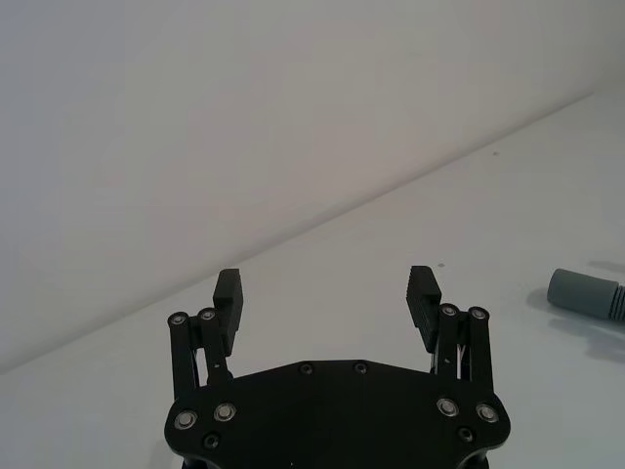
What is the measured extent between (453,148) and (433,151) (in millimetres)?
42

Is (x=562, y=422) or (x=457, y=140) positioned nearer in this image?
(x=562, y=422)

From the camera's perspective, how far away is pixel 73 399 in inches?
13.03

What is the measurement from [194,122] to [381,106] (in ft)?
0.747

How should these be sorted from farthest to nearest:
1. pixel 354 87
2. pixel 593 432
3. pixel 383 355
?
pixel 354 87 → pixel 383 355 → pixel 593 432

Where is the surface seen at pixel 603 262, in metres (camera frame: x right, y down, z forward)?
(0.246, 0.023, 0.322)

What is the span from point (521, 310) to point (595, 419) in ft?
0.296

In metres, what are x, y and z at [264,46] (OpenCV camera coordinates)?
(-0.047, -0.187, 0.379)

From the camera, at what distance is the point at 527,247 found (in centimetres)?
35.7

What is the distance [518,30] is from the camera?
52.9 cm

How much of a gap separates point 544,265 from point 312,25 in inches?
12.67

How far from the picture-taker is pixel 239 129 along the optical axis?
0.402m

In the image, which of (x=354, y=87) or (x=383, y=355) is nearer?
(x=383, y=355)

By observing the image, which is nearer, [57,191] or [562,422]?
[562,422]

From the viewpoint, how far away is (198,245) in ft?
1.419

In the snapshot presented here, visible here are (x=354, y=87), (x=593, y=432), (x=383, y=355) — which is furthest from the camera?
(x=354, y=87)

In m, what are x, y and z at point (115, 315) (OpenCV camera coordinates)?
(-0.212, 0.086, 0.413)

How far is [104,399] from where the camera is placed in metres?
0.327

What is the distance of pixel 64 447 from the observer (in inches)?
11.59

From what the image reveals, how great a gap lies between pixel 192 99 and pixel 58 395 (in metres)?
0.296

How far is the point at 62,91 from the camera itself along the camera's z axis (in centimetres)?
31.7

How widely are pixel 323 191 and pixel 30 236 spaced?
1.015ft

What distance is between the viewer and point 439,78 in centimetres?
49.7
